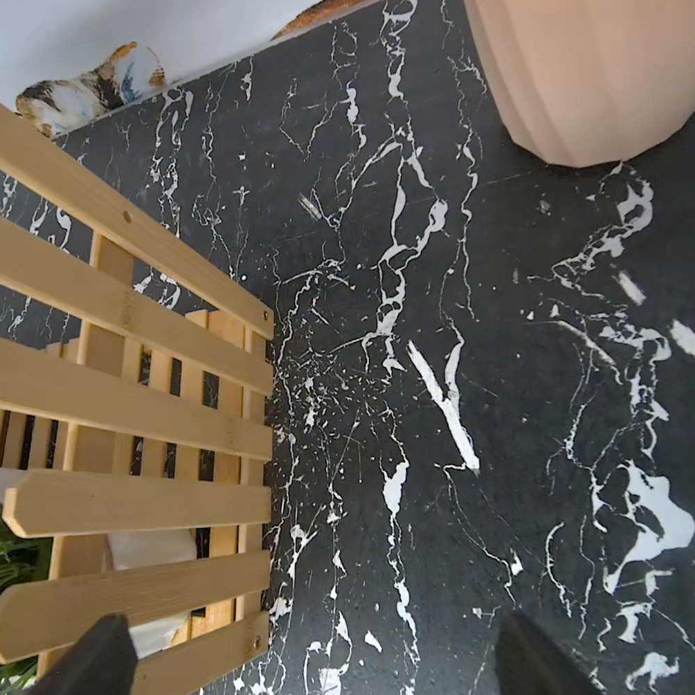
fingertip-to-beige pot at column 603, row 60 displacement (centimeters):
right: 11, up: 11, forward: 16
